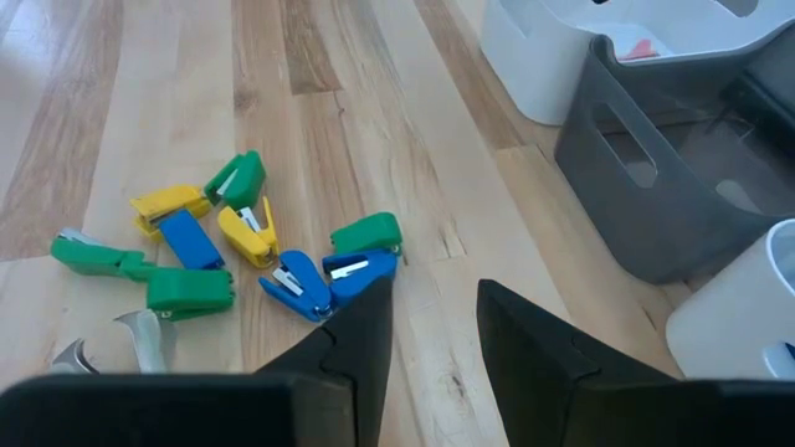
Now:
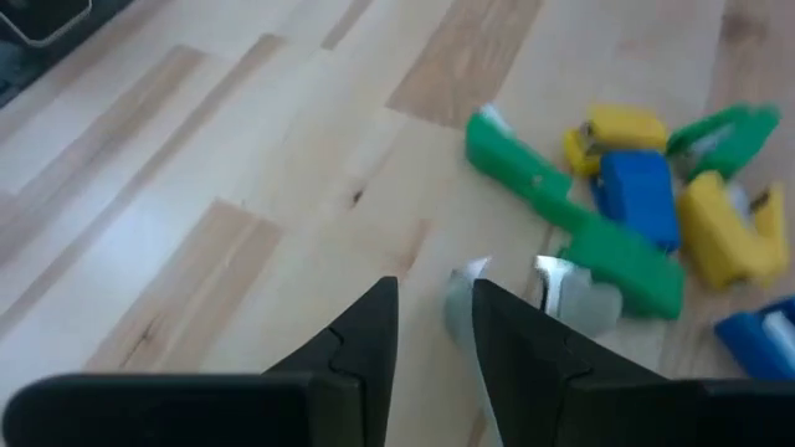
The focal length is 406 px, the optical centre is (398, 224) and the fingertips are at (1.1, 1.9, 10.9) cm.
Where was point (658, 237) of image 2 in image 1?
[205, 262]
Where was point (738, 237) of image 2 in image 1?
[250, 238]
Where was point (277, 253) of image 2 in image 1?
out of view
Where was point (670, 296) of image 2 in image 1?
[219, 293]
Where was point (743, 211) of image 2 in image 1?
[252, 220]
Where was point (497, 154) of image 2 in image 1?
[83, 260]
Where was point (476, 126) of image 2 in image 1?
[58, 248]
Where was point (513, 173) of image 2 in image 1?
[103, 266]
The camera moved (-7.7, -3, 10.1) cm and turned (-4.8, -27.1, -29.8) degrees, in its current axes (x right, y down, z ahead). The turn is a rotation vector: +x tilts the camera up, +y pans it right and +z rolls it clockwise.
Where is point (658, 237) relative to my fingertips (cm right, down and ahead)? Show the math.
Match in image 1: (205, 262)
Lens distortion: small
Corrected for the turn = (205, 262) rotated by (4.8, 27.1, 29.8) degrees = (416, 182)
Parallax in x = 416 − 658 = -242 px
Pixels from centre = 416 − 398 = 18 px
Depth = (focal length × move right − pixels from centre × move ahead) / parallax = (406 × (-7.7) − 18 × 10.1) / (-242) = (-3126.2 − 181.8) / (-242) = -3308 / (-242) = 13.7 cm
Right of the camera = (x − centre x) × depth / focal length = (658 − 398) × 13.7 / 406 = 8.8 cm
Down from the camera = (y − centre y) × depth / focal length = (237 − 224) × 13.7 / 406 = 0.4 cm
Offset = (right, down, depth) − fingertips = (8.8, 0.4, 13.7) − (1.1, 1.9, 10.9) = (7.7, -1.5, 2.8) cm
Would closing now pinch that exact spot? no
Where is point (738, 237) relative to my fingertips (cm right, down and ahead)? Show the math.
Match in image 1: (250, 238)
Lens distortion: small
Corrected for the turn = (250, 238) rotated by (4.8, 27.1, 29.8) degrees = (461, 181)
Parallax in x = 461 − 738 = -277 px
Pixels from centre = 461 − 398 = 63 px
Depth = (focal length × move right − pixels from centre × move ahead) / parallax = (406 × (-7.7) − 63 × 10.1) / (-277) = (-3126.2 − 636.3) / (-277) = -3762.5 / (-277) = 13.6 cm
Right of the camera ≈ 11.6 cm
Down from the camera ≈ 0.4 cm
Offset = (right, down, depth) − fingertips = (11.6, 0.4, 13.6) − (1.1, 1.9, 10.9) = (10.5, -1.5, 2.7) cm
Would closing now pinch that exact spot? no
